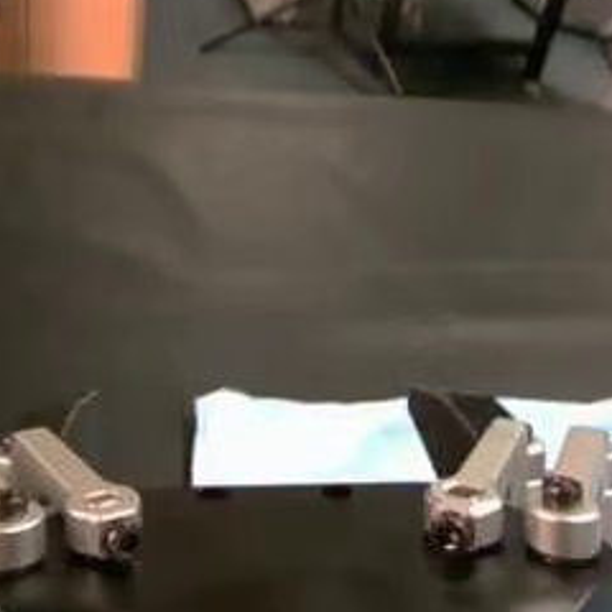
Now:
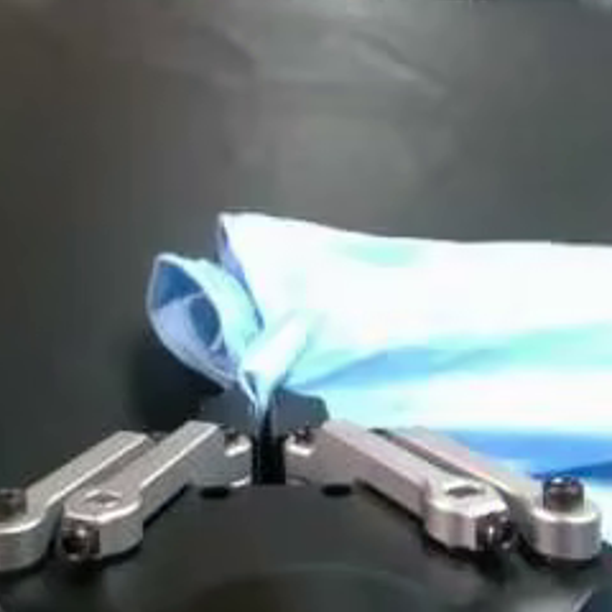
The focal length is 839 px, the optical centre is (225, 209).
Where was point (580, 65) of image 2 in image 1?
[570, 215]
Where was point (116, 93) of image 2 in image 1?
[31, 288]
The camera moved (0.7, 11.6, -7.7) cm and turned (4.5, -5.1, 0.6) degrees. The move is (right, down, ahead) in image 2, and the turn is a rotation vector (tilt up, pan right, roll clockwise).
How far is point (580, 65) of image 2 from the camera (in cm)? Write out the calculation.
Same point in image 1: (570, 215)
Lens distortion: small
Without the rotation = (570, 215) rotated by (-4.5, 5.1, -0.6) degrees = (663, 279)
Parallax in y = 279 - 65 = 214 px
Pixels from centre = 279 - 209 = 70 px
Depth = (focal length * move down - pixels from centre * move ahead) / parallax = (839 * 11.6 - 70 * (-7.7)) / 214 = (9732.4 - (-539)) / 214 = 10271.4 / 214 = 48.0 cm
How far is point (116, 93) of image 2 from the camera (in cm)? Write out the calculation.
Same point in image 1: (31, 288)
Lens distortion: small
Without the rotation = (31, 288) rotated by (-4.5, 5.1, -0.6) degrees = (108, 355)
Parallax in y = 355 - 93 = 262 px
Pixels from centre = 355 - 209 = 146 px
Depth = (focal length * move down - pixels from centre * move ahead) / parallax = (839 * 11.6 - 146 * (-7.7)) / 262 = (9732.4 - (-1124.2)) / 262 = 10856.6 / 262 = 41.4 cm
